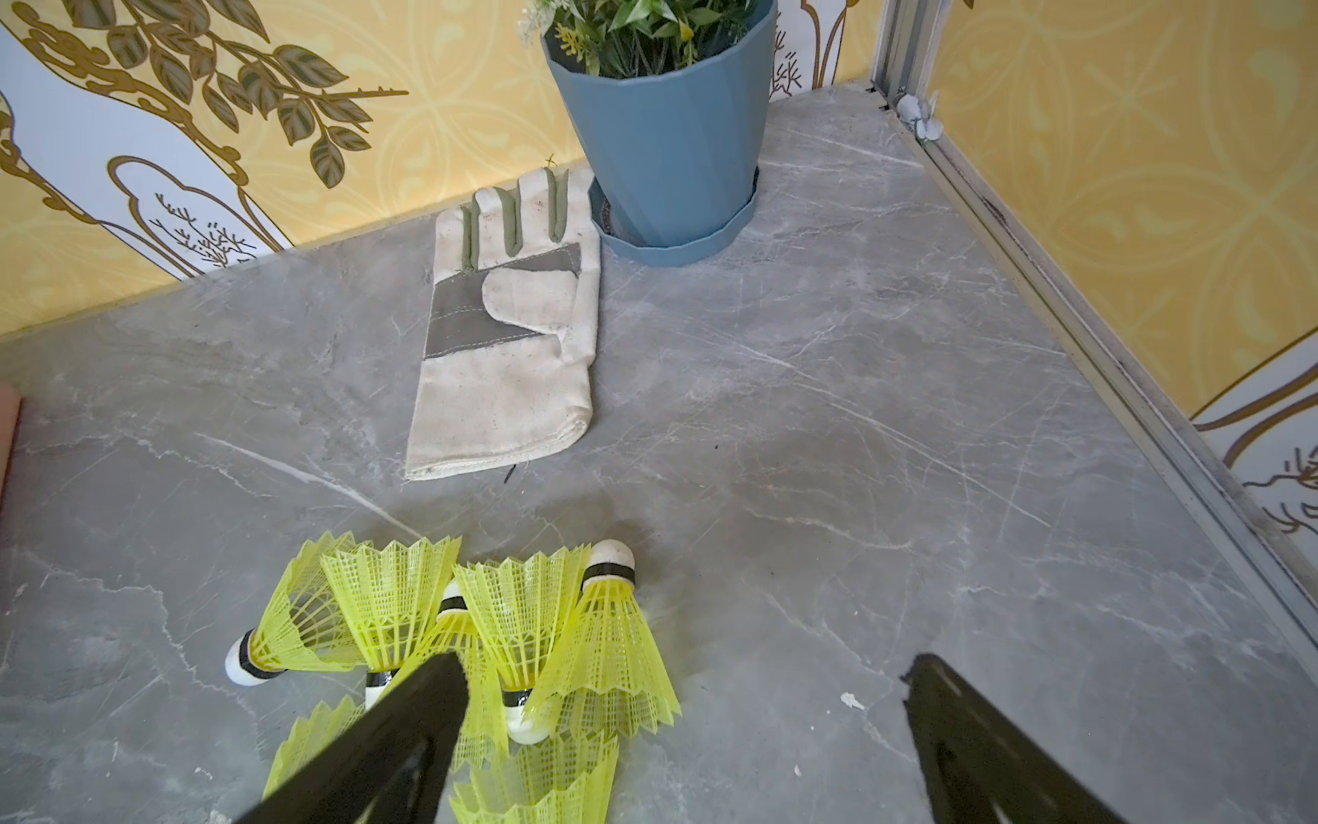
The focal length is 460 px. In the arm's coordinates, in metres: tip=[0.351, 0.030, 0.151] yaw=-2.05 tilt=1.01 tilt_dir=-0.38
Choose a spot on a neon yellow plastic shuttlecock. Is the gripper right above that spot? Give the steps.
Neon yellow plastic shuttlecock: pixel (519, 796)
Going straight down, the gripper lands at: (724, 700)
Offset right in the image ≈ -0.090 m
Offset up in the image ≈ -0.035 m
Image right, in the arm's axes = (cos(yaw), sin(yaw)) = (cos(-2.05), sin(-2.05)) = (-0.461, -0.887)
Image up, in the arm's axes = (-sin(yaw), cos(yaw)) = (0.887, -0.461)
Move = offset right × image right + offset up × image up = -0.090 × (-0.461, -0.887) + (-0.035) × (0.887, -0.461) = (0.010, 0.096) m
Goal = tip + move = (0.351, 0.030) + (0.010, 0.096) = (0.361, 0.126) m
Distance to move = √(0.010² + 0.096²) = 0.097 m
Lined up (within 0.02 m)? 0.097 ≥ 0.02, so no
